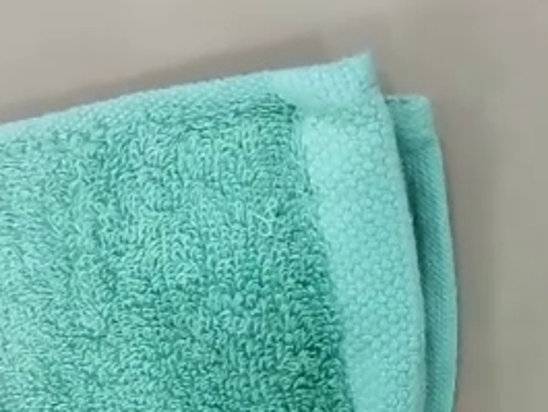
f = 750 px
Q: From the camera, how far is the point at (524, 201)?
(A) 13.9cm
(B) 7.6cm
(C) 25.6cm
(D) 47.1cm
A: A
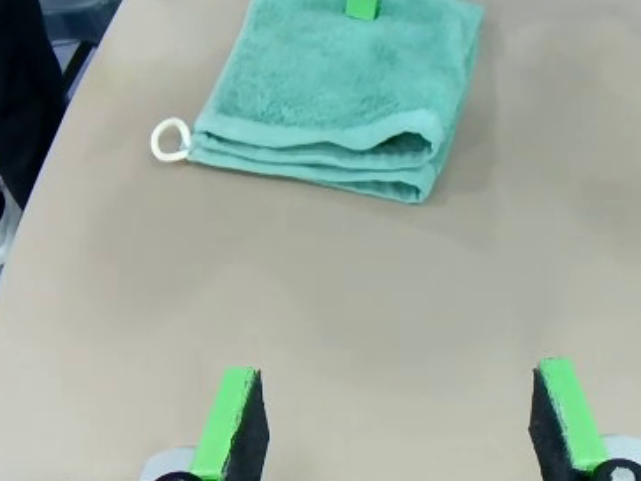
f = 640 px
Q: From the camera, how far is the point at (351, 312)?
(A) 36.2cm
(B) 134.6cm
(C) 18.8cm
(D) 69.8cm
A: A
